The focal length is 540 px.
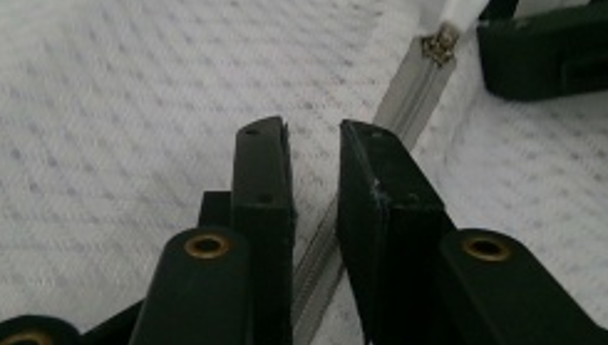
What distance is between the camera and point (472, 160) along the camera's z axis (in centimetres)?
13.5

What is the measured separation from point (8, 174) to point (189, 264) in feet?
0.214

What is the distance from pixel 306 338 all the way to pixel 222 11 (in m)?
0.094

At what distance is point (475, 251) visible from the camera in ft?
0.242

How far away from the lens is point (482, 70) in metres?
0.153

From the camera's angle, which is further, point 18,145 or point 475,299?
point 18,145

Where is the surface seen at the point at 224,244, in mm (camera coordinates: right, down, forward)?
(-11, 10, 72)

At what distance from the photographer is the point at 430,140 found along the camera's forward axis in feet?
0.408

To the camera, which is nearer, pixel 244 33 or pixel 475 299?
pixel 475 299

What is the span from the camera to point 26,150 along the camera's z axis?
11.3 centimetres

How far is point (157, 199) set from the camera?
118mm

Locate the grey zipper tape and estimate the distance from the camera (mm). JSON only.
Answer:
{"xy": [403, 107], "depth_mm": 128}

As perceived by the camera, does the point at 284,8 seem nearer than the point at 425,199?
No

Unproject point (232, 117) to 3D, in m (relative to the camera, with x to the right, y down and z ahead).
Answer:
(-0.018, -0.014, 0.132)

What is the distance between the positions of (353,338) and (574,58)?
91mm

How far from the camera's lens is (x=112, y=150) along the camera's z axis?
12.1 cm

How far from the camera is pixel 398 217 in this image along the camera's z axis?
0.247ft

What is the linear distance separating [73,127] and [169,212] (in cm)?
3.1
